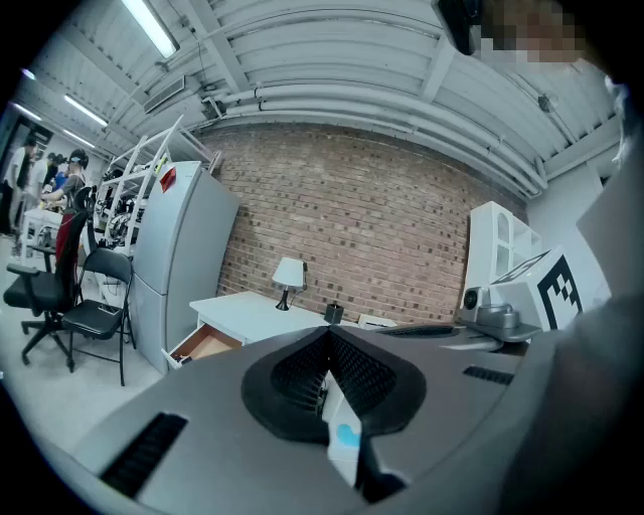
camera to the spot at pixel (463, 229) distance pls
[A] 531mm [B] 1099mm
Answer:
B
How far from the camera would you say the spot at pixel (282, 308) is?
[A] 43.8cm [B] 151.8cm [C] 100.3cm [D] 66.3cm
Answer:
C
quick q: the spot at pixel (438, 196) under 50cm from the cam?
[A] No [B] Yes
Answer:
A
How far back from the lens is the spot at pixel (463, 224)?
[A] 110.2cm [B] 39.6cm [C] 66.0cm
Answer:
A
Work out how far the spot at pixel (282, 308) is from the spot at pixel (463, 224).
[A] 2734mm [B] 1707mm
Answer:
B
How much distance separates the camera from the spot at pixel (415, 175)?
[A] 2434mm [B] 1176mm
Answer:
B
